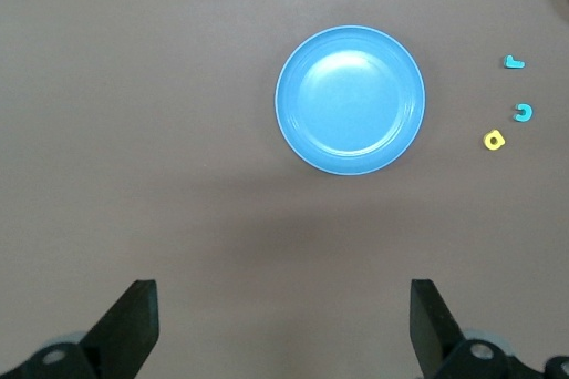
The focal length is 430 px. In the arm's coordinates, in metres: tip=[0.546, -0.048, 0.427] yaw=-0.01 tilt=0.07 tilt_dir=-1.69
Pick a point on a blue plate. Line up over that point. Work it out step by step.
Blue plate: at (350, 100)
Spot straight below the gripper: (307, 124)
Error right in the picture ≈ 0.059 m
Error up in the picture ≈ 0.032 m
Picture right, in the arm's axes = (cos(yaw), sin(yaw)) = (cos(-0.01), sin(-0.01)) = (1.000, -0.010)
Picture up, in the arm's axes = (-sin(yaw), cos(yaw)) = (0.010, 1.000)
Move = error right * picture right + error up * picture up = 0.059 * (1.000, -0.010) + 0.032 * (0.010, 1.000) = (0.059, 0.031) m
New position = tip + move = (0.546, -0.048) + (0.059, 0.031) = (0.605, -0.017) m
Length of the move = sqrt(0.059^2 + 0.031^2) = 0.067 m
Lined up already (within 0.02 m)? 0.067 >= 0.02, so no
